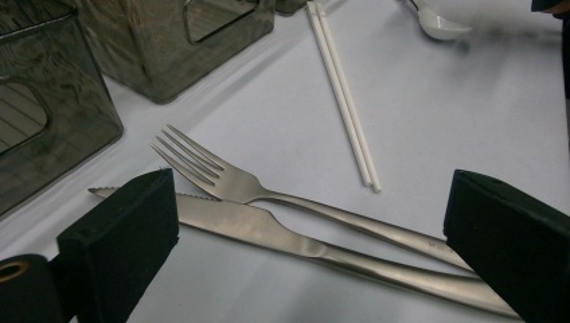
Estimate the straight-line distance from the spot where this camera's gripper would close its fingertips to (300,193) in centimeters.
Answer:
5.9

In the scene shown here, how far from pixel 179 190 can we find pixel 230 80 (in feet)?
0.35

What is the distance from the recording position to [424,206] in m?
0.17

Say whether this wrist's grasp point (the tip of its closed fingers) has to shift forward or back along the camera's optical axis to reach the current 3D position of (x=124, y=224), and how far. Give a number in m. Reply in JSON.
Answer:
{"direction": "back", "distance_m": 0.048}

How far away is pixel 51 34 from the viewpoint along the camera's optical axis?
129 mm

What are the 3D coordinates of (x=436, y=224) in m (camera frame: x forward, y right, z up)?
(0.165, 0.086, -0.035)

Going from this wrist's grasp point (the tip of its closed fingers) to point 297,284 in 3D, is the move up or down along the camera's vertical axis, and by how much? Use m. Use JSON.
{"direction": "down", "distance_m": 0.051}

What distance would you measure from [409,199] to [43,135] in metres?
0.20

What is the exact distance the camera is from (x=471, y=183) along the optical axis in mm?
79

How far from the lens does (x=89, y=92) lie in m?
0.16

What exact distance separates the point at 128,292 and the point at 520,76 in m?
0.35

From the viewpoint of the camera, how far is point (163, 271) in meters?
0.14

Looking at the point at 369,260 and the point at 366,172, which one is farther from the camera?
the point at 366,172

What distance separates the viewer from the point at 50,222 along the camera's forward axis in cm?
14.8

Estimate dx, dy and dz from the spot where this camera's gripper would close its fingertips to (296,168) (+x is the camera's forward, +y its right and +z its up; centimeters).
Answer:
(7.0, -0.3, 0.3)

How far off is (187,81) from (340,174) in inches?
5.17

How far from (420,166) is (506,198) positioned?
0.420 feet

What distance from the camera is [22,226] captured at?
14.6 centimetres

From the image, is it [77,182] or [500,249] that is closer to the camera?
[500,249]

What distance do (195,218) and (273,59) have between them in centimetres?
16.4

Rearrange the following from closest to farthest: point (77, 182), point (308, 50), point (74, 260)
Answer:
point (74, 260), point (77, 182), point (308, 50)

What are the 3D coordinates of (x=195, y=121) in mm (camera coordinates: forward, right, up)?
(203, -62, 28)

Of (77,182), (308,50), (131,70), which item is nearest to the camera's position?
(77,182)

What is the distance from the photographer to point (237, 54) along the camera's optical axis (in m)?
0.26

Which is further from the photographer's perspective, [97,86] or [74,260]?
[97,86]

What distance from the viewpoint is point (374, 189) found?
0.582ft

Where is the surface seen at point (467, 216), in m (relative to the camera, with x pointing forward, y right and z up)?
(0.080, 0.050, -0.015)
